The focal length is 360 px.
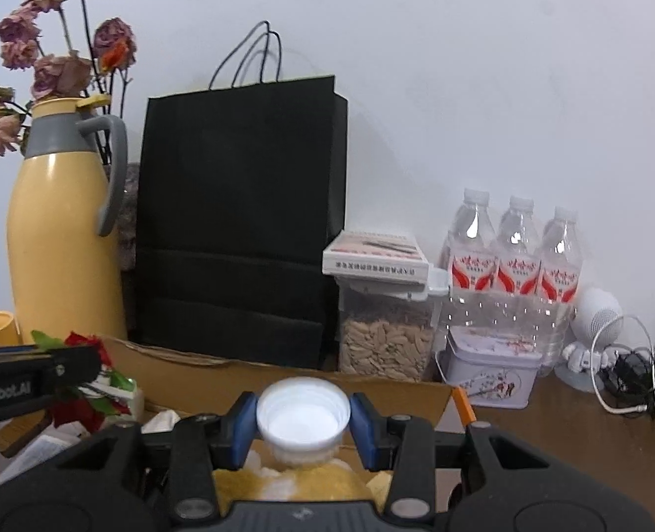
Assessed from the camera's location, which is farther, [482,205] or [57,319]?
[482,205]

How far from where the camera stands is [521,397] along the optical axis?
1.157 ft

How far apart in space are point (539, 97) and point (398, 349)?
1.299 feet

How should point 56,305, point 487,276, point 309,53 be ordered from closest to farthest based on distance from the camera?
point 56,305 → point 487,276 → point 309,53

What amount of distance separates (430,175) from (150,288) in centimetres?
39.5

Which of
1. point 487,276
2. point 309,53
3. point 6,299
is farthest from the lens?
point 6,299

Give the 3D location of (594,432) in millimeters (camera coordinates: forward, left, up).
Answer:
(299, -306, -172)

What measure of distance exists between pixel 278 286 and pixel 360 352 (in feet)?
0.377

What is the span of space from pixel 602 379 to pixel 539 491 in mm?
519

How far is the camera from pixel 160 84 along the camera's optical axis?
1.646ft

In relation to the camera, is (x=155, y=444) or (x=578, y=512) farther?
(x=155, y=444)

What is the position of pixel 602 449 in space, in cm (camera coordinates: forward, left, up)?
(26.8, -29.5, -17.7)

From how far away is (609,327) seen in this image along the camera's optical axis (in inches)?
14.70

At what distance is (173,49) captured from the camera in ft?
1.597

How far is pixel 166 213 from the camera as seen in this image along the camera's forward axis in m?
0.426

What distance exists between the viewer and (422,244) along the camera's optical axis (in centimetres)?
48.4

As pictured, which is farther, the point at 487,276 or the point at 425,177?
the point at 425,177

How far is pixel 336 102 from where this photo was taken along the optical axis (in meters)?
0.369

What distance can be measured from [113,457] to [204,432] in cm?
2.6

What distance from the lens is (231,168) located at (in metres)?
0.398

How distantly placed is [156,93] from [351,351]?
49.6 centimetres

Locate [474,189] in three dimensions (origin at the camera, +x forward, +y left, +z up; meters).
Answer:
(0.425, -0.182, 0.098)

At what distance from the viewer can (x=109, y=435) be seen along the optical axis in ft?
0.234
